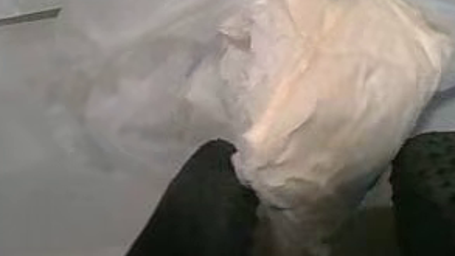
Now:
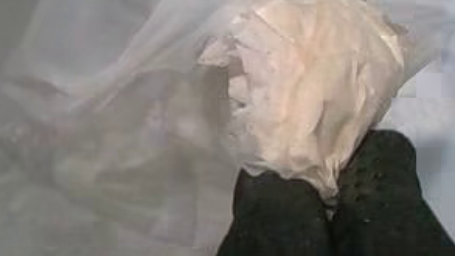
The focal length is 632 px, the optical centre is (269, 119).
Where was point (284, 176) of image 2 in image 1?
moved
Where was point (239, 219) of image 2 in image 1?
on the gripper
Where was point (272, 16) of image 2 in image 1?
moved
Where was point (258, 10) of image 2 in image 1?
moved
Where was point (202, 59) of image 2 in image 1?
moved
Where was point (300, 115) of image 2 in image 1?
moved
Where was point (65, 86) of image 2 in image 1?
moved
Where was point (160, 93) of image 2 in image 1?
moved
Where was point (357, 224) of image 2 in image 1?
on the gripper
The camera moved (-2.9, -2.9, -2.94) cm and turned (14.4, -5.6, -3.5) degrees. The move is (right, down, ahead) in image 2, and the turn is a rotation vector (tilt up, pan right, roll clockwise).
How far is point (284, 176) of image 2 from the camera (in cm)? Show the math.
In image 1: it moved, so can't triangulate
Depth ≈ 8.7 cm
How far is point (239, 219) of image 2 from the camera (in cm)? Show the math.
In image 1: it moves with the camera, so can't triangulate
Depth ≈ 7.9 cm
